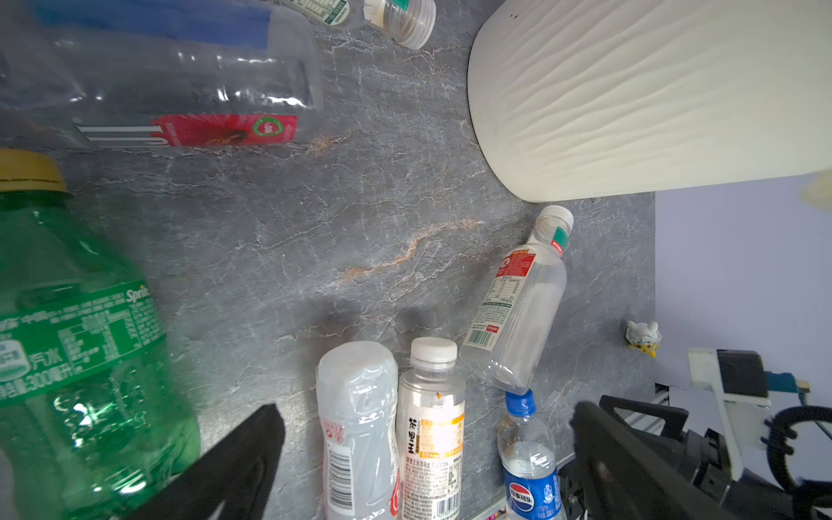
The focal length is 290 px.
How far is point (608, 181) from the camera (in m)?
0.27
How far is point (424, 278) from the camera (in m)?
0.29
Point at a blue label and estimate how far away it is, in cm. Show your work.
Location: (533, 497)
Edge pixels: (506, 494), (560, 494)
Size in the image = 560 - 506 = 54 px
Physical size ≈ 5.7 cm
Depth = focal length * physical size / size in the image = 290 * 5.7 / 54 = 30.6 cm
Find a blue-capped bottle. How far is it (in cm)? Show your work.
Location: (524, 436)
Edge pixels: (502, 460), (554, 453)
Size in the image = sqrt((554 - 502)^2 + (460 - 453)^2) = 52 px
Physical size ≈ 5.8 cm
Depth = focal length * physical size / size in the image = 290 * 5.8 / 52 = 32.3 cm
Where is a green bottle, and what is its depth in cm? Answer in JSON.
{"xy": [99, 427], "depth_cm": 12.5}
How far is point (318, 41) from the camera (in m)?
0.23
